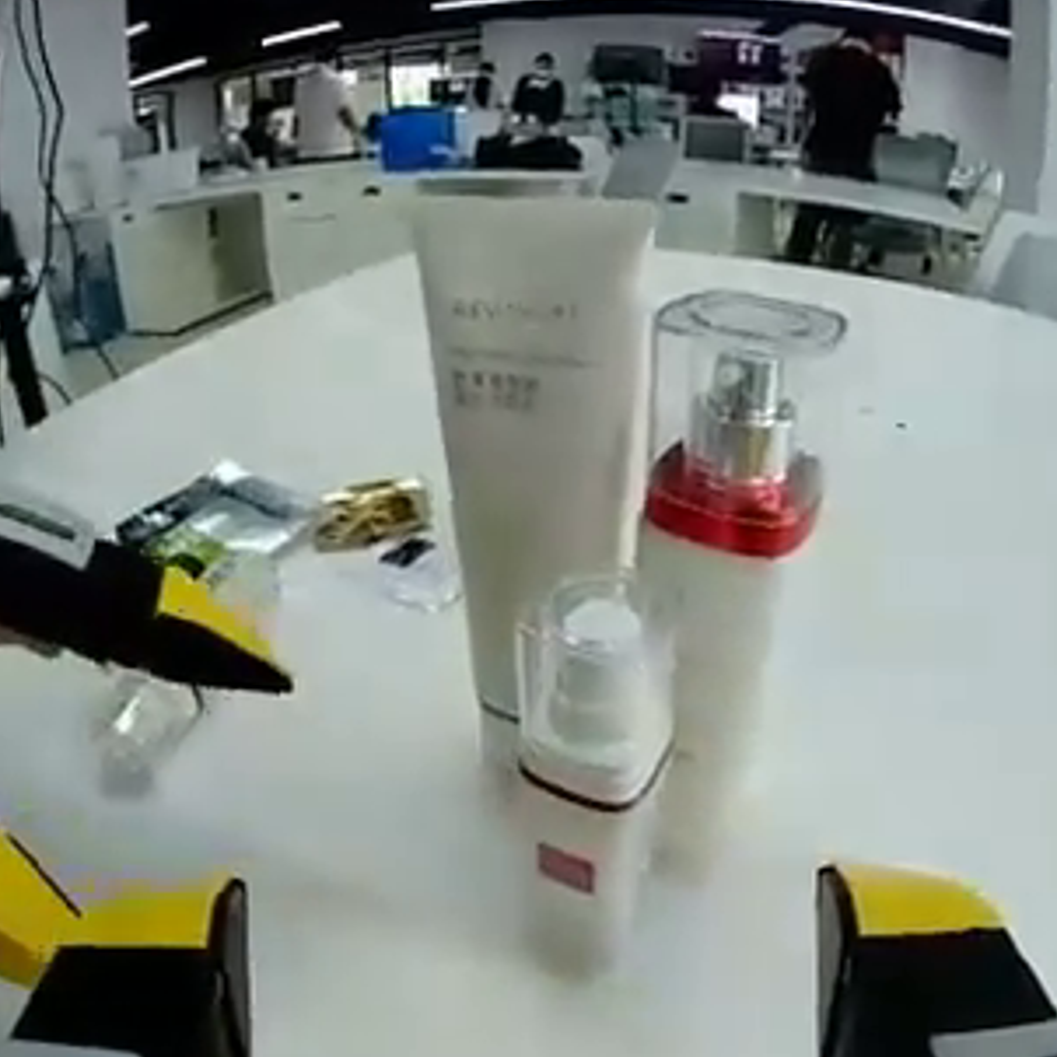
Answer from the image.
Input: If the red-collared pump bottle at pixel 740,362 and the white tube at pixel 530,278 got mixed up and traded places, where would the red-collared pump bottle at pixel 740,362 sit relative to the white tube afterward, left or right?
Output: left
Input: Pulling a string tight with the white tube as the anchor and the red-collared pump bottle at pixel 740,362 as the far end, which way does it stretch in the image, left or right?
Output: right
